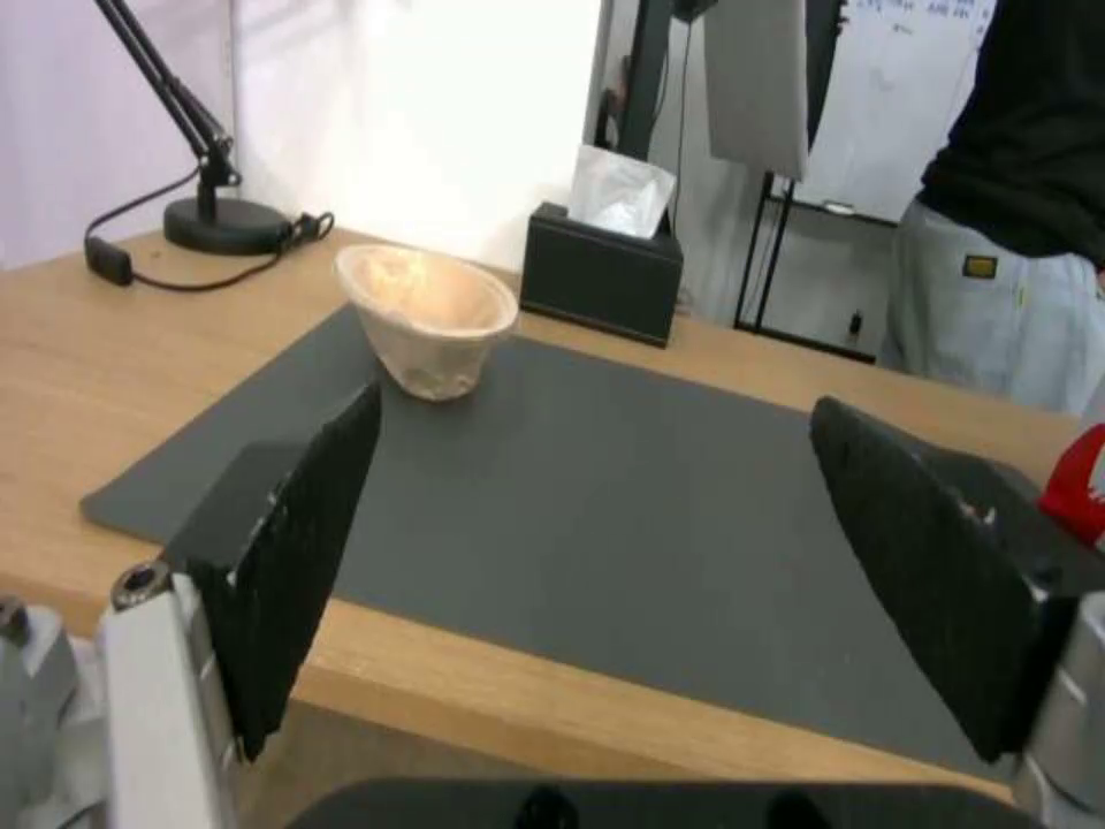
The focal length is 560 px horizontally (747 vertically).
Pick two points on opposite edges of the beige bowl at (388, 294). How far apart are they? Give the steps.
True size ≈ 14.8 cm
Edges: (335, 261), (486, 356)
Apparent size = sqrt((486 - 335)^2 + (356 - 261)^2) = 178 px
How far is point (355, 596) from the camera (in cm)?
29.4
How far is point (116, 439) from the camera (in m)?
0.361
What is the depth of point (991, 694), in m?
0.084
